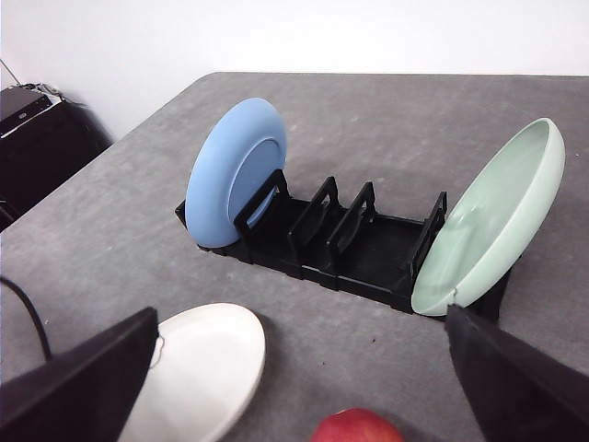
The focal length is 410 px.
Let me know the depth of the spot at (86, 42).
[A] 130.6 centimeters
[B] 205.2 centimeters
A
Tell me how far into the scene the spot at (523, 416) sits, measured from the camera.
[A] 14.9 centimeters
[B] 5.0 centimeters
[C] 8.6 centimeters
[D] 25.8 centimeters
C
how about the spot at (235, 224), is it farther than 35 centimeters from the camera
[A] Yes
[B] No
A
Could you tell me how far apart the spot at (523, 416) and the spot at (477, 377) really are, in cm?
1.8 centimeters
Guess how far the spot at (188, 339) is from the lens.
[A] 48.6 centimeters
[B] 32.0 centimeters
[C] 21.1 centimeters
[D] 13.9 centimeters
A
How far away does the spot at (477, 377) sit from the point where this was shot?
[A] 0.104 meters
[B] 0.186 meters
A
